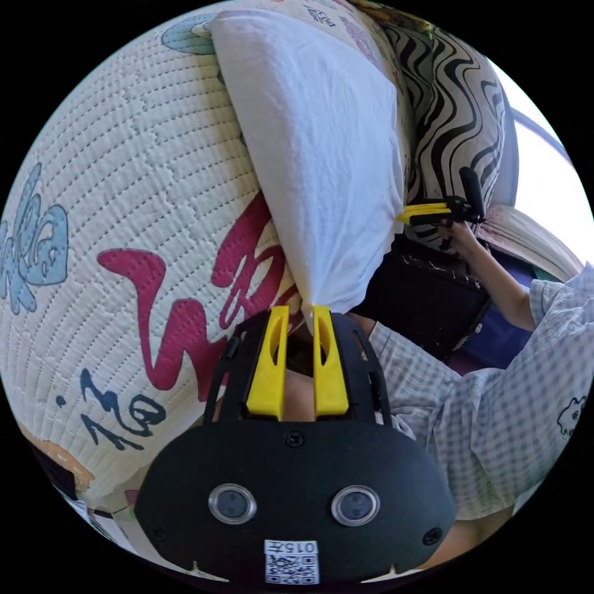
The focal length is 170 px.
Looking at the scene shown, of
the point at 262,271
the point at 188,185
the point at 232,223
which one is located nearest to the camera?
the point at 188,185

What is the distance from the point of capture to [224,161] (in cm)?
6.8

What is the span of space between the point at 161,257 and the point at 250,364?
6.7 centimetres

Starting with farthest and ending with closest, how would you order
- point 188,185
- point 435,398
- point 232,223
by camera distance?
point 435,398 → point 232,223 → point 188,185

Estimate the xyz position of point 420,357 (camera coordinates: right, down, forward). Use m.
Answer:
(0.257, 0.115, 0.310)

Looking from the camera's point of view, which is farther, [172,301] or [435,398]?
[435,398]

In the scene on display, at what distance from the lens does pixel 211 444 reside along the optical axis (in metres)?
0.042

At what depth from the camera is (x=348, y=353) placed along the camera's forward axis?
0.273ft

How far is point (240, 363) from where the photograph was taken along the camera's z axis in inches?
3.06

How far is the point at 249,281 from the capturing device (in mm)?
115

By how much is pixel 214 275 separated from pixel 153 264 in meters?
0.036

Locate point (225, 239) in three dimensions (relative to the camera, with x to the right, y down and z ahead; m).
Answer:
(-0.042, -0.036, 0.090)

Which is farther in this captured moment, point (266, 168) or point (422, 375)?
point (422, 375)

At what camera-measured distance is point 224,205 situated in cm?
8.0

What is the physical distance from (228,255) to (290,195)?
1.93 inches

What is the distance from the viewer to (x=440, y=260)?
437 millimetres

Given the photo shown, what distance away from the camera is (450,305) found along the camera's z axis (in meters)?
0.457

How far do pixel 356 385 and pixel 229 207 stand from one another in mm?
109

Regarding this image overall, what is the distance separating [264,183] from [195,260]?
0.057 meters

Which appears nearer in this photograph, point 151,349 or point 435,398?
point 151,349

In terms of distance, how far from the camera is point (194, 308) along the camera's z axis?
90mm

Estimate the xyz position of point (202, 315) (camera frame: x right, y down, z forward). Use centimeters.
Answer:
(-5.9, 0.7, 9.6)

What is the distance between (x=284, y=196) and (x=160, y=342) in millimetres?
107
